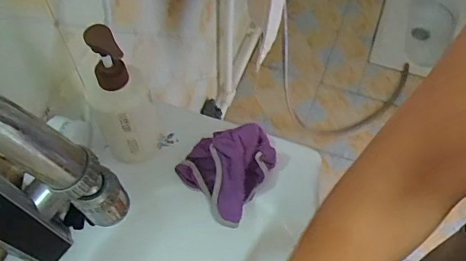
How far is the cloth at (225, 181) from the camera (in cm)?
55.8
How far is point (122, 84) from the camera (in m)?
0.46
